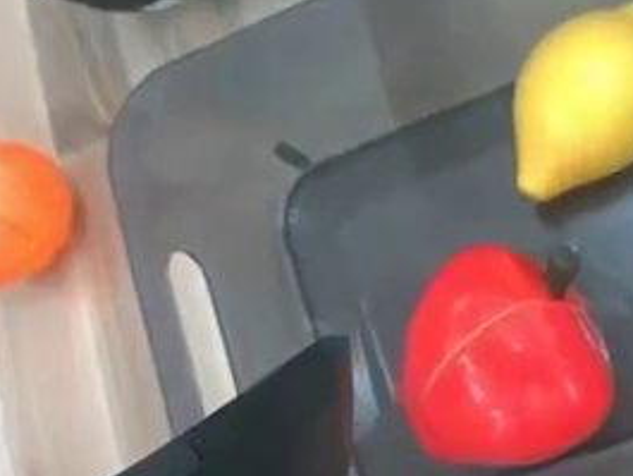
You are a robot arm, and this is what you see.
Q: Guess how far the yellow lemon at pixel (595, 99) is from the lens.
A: 20.2 cm.
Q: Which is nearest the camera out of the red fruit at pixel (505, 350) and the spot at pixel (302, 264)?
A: The red fruit at pixel (505, 350).
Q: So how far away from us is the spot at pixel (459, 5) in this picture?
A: 21.0 cm.
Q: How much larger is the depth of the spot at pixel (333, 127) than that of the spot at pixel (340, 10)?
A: 6.3 cm.
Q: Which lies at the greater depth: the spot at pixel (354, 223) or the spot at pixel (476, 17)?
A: The spot at pixel (354, 223).
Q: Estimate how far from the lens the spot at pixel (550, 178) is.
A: 21.6 cm.
